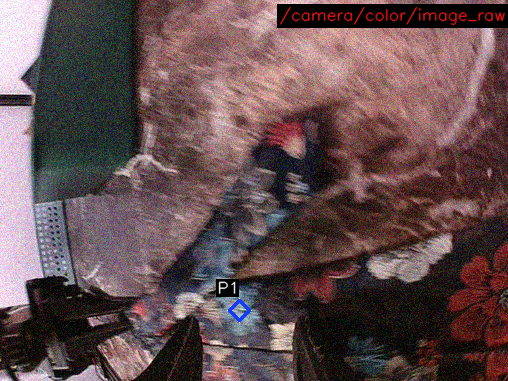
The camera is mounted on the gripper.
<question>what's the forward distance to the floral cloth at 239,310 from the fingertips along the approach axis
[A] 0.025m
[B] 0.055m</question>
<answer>[A] 0.025m</answer>
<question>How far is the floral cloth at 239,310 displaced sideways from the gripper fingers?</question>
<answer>Left: 0.004m.</answer>
